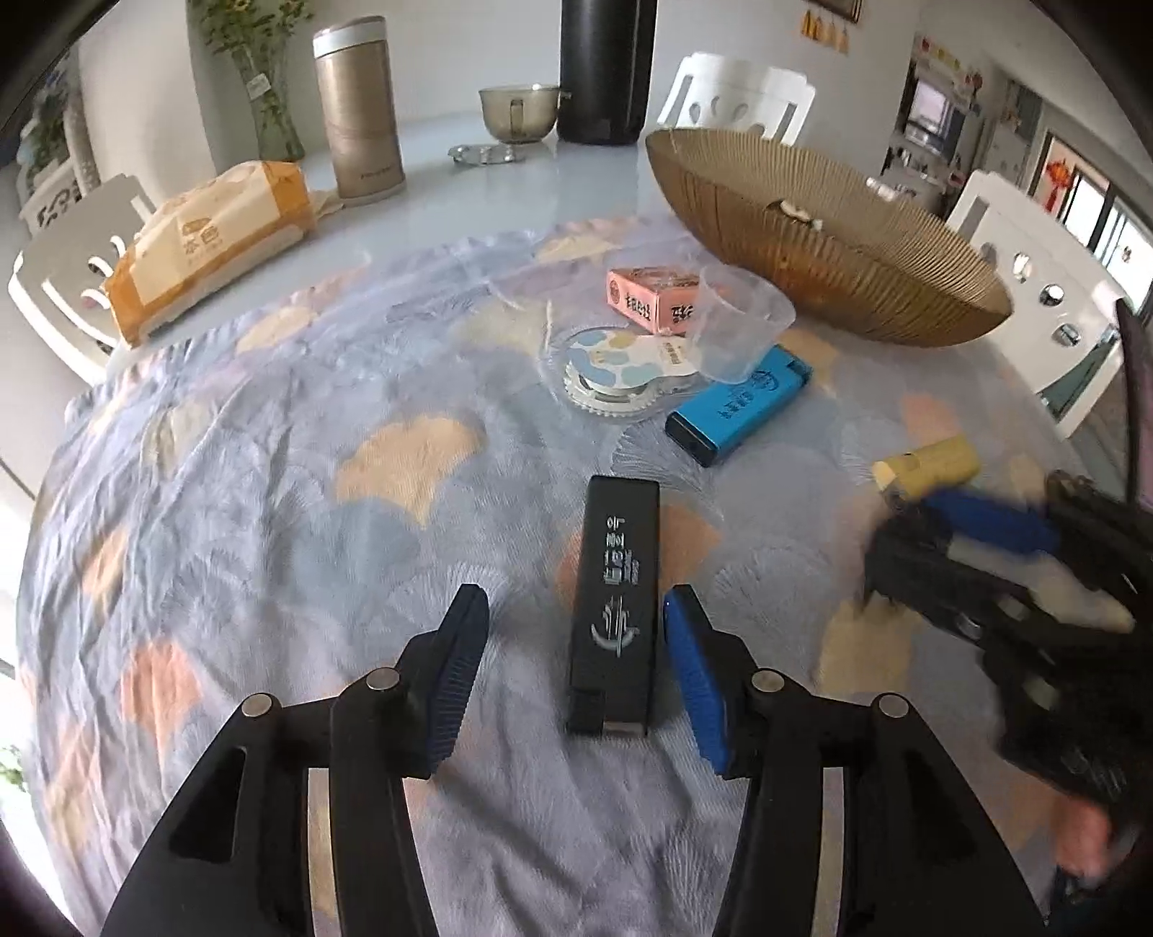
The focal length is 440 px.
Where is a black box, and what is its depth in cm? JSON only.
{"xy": [616, 606], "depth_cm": 12.1}
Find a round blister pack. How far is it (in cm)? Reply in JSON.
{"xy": [619, 367], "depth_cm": 17.0}
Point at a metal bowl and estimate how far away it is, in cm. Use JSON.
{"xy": [517, 109], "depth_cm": 39.1}
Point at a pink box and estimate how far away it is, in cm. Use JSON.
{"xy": [653, 299], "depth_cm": 17.8}
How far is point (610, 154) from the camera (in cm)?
41.9
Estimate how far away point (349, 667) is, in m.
0.115
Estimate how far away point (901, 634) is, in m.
0.122
